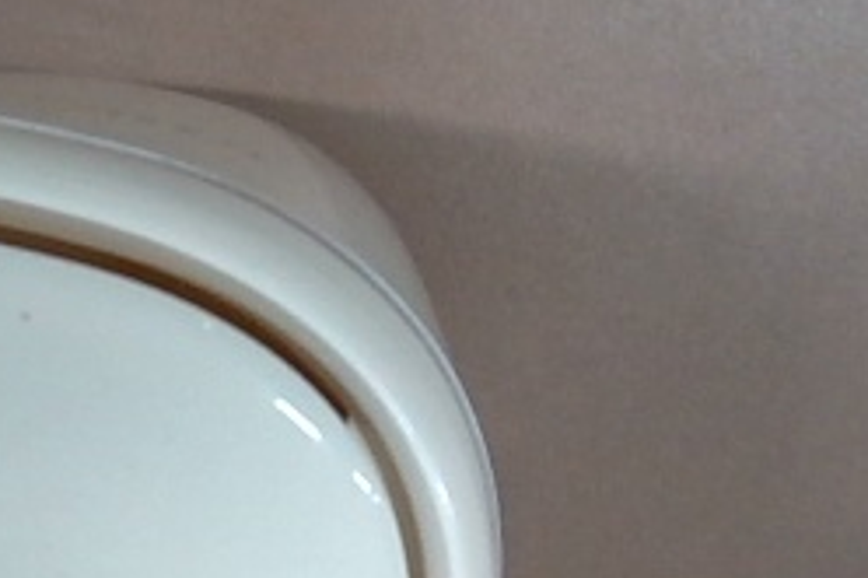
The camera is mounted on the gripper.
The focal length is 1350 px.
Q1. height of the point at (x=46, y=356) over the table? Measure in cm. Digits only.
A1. 13.6

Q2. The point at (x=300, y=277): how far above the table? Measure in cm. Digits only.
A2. 13.2

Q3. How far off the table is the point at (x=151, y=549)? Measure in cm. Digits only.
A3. 13.7

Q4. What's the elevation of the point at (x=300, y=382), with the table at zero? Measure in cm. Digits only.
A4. 13.7

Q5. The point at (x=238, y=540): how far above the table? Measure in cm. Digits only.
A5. 13.7

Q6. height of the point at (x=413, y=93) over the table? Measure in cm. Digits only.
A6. 0.0

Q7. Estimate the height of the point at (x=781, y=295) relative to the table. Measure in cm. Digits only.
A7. 0.0

